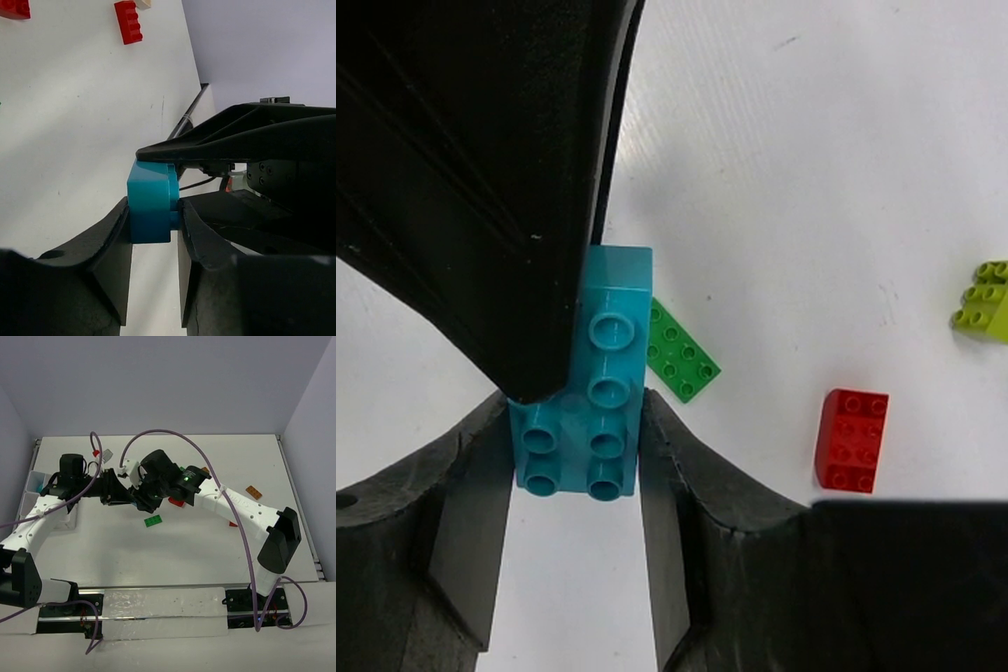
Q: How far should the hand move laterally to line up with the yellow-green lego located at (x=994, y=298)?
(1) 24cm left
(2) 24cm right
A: (2) 24cm right
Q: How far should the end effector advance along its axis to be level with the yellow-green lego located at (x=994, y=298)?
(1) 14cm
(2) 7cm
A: (1) 14cm
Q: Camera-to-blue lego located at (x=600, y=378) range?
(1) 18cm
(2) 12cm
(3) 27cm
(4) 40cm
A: (2) 12cm
